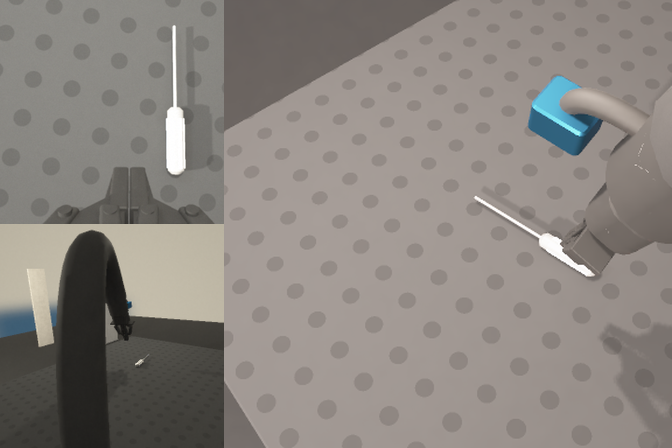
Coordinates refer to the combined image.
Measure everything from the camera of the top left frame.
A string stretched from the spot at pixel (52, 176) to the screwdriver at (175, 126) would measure 4.6 in.
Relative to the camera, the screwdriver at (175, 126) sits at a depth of 8.0 in.
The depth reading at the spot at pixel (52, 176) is 8.6 in.
